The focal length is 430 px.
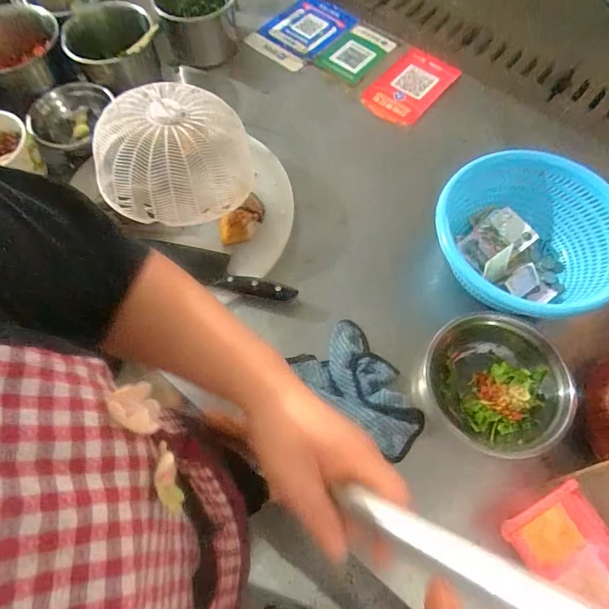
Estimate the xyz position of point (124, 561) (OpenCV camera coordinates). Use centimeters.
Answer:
(-8.3, 11.9, 20.0)

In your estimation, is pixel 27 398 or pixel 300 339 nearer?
pixel 27 398

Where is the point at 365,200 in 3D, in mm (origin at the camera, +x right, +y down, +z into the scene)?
(109, -186, 772)

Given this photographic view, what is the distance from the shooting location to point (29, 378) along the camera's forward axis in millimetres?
204

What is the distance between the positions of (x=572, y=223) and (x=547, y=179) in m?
0.085

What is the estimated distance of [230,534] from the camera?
17.03 inches

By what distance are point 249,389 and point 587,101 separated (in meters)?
2.602

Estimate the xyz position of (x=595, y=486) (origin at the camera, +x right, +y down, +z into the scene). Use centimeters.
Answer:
(34.5, 21.6, 51.1)

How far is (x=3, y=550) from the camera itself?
0.553ft

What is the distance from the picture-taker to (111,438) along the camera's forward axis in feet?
0.726

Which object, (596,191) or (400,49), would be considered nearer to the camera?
(596,191)

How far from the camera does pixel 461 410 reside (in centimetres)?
59.7

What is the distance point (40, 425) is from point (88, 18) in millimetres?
927

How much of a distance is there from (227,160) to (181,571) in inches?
22.01

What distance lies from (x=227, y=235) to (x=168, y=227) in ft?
0.323

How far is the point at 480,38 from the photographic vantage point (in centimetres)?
220.9

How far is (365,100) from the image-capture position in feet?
2.787

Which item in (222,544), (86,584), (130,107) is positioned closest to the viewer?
(86,584)

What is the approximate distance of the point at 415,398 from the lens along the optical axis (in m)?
0.597

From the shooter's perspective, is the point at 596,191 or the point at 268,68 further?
the point at 268,68

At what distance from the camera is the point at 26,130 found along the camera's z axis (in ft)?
2.495

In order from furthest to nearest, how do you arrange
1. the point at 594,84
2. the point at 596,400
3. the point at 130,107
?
1. the point at 594,84
2. the point at 130,107
3. the point at 596,400

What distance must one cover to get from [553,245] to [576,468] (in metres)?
0.342
